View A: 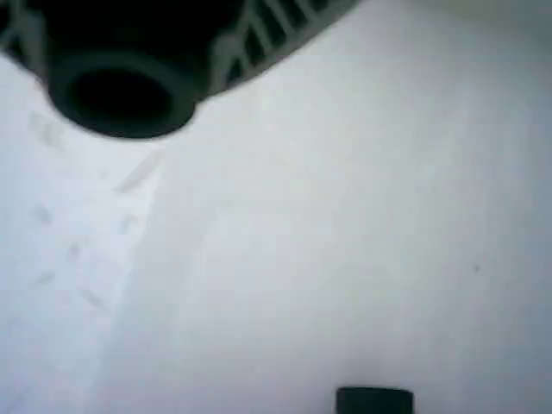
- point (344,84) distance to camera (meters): 0.14
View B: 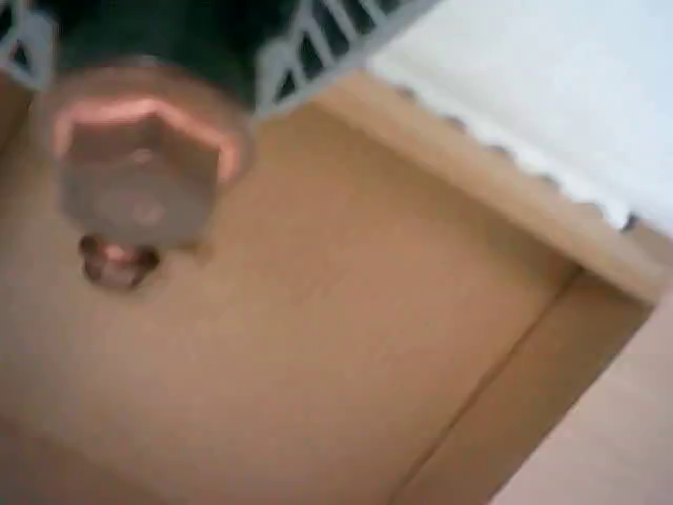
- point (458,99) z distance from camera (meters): 0.14
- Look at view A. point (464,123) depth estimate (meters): 0.14
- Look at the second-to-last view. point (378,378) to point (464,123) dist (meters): 0.10
